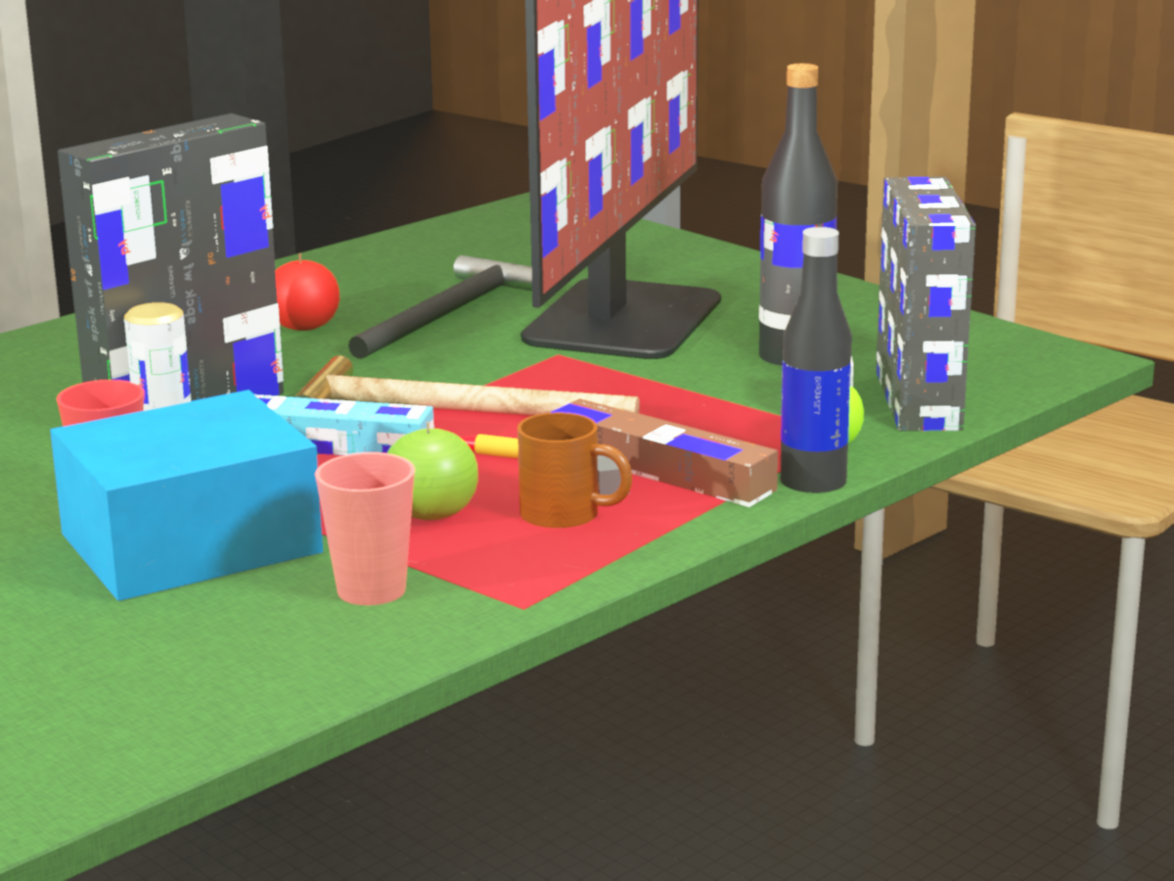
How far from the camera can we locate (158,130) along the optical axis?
204.4cm

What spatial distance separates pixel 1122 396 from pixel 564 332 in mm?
579

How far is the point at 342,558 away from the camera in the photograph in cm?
172.0

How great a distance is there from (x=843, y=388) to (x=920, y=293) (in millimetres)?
163

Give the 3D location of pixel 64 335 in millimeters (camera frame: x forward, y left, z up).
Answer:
(2344, 563, 113)

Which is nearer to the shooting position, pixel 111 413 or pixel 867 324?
pixel 111 413

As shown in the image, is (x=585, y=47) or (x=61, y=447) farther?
(x=585, y=47)

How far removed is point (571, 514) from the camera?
186.1 cm

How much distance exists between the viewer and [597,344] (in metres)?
2.27

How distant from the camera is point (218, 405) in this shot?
6.144 feet

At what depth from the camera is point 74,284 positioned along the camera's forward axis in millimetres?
2027

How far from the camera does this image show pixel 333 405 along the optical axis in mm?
2034

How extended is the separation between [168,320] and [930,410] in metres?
0.71

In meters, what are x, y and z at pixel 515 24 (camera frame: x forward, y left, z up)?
(6.498, 0.215, 1.239)

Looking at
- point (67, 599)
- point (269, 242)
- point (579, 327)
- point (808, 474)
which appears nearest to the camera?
point (67, 599)

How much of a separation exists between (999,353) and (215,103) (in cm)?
162.8

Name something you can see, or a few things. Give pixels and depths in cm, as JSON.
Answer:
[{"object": "bottle", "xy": [791, 208], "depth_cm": 216.4}, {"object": "hammer", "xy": [443, 301], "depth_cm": 236.8}]

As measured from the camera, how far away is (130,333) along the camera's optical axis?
1.99 metres
